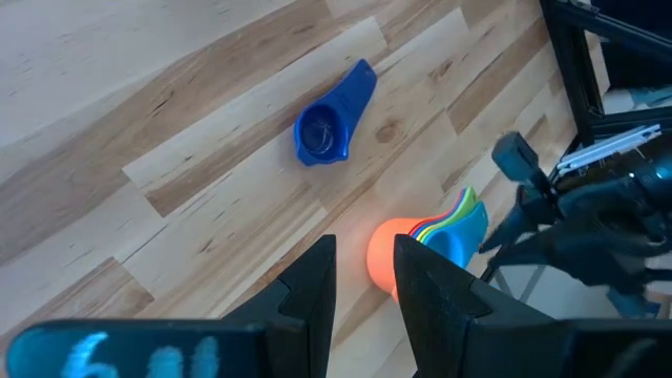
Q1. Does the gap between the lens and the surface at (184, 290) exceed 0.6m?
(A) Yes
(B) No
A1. B

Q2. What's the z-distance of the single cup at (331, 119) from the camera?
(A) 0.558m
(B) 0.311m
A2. B

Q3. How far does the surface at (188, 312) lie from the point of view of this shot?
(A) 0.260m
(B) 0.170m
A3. A

